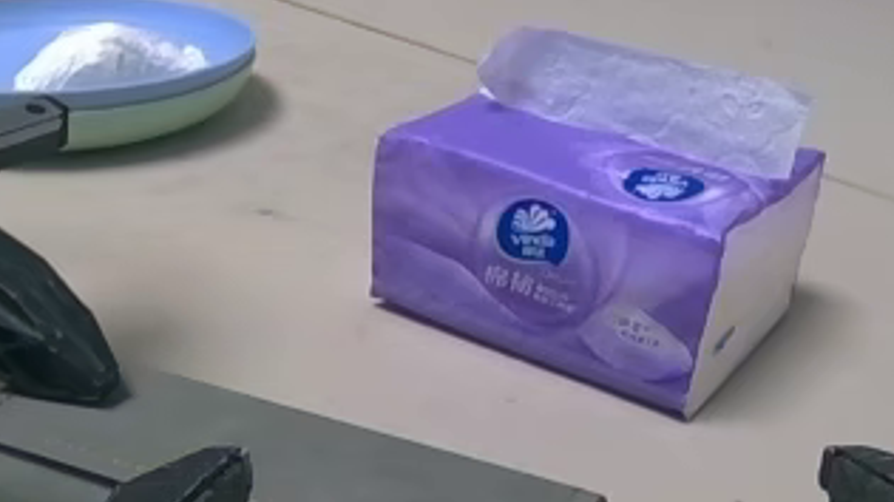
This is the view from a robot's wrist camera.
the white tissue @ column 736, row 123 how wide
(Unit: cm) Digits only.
2.7
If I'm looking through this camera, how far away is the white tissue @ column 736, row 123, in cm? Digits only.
33.9
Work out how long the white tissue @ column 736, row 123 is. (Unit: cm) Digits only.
10.4
